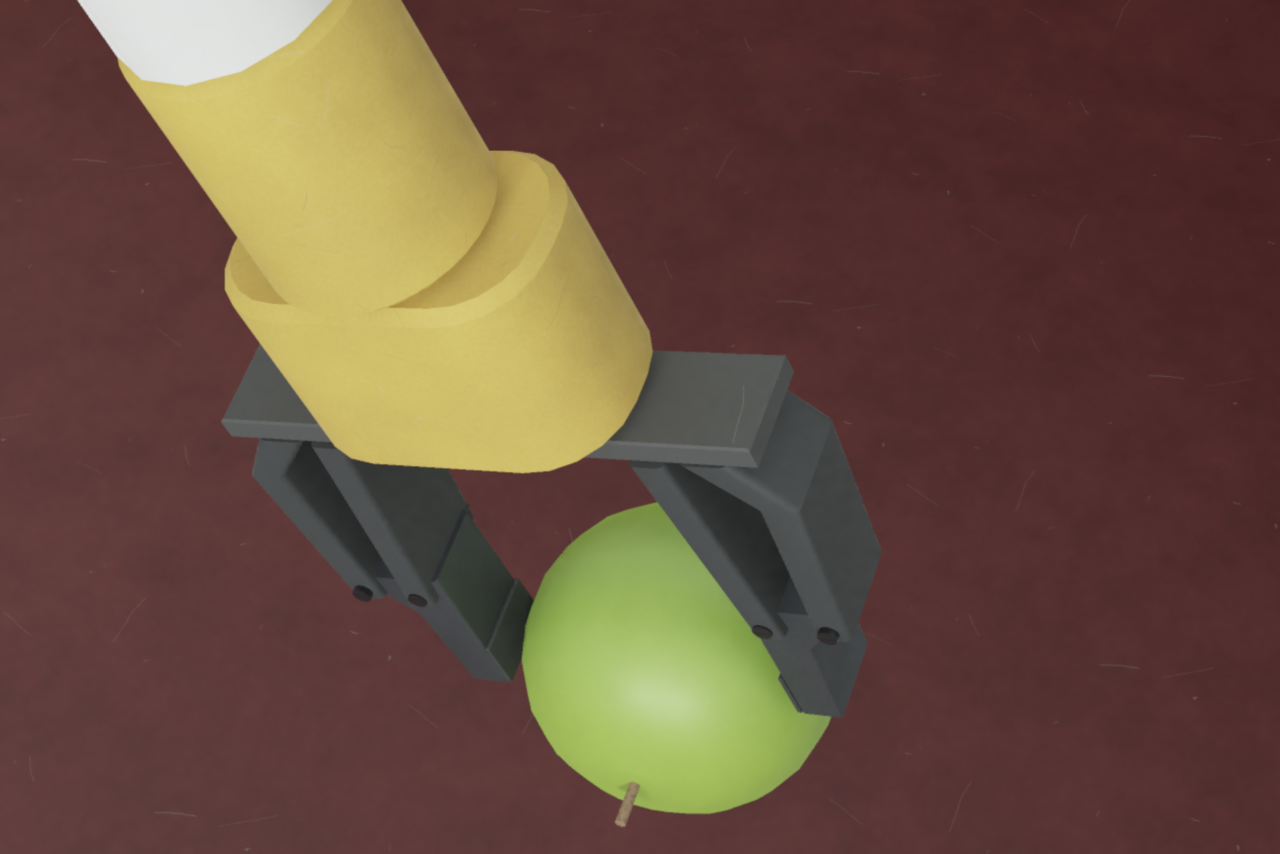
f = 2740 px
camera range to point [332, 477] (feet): 1.9
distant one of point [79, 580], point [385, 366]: point [79, 580]
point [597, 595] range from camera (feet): 2.0
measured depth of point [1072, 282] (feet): 6.9
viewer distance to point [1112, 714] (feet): 5.9
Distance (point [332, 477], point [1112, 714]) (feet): 4.3
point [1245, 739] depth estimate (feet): 5.9
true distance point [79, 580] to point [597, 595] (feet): 4.3
